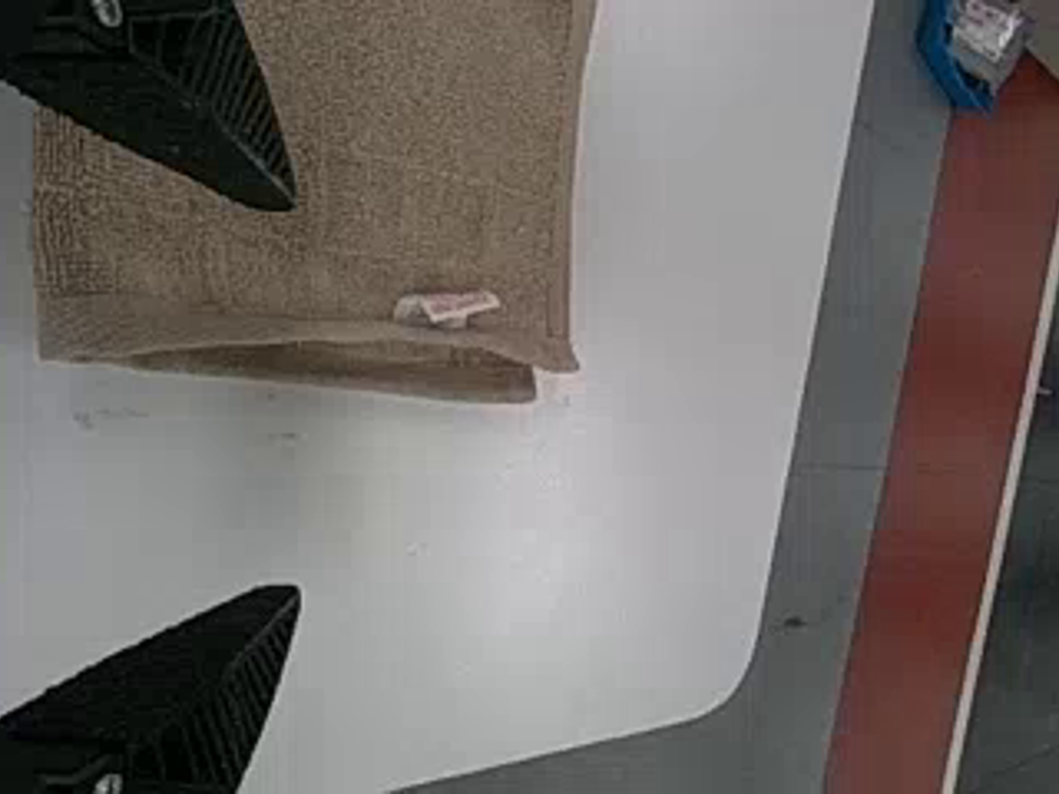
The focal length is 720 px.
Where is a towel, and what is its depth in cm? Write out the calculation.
Pixel: (405, 183)
Edges: (34, 201), (570, 201)
Apparent span = 570 - 34 = 536 px
Physical span ≈ 17.3 cm
Depth = focal length * physical span / apparent span = 720 * 17.3 / 536 = 23.2 cm
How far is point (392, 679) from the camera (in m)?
0.276
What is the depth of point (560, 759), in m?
1.431
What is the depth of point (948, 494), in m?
2.296
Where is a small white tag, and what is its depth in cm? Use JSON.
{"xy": [448, 309], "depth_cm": 26.8}
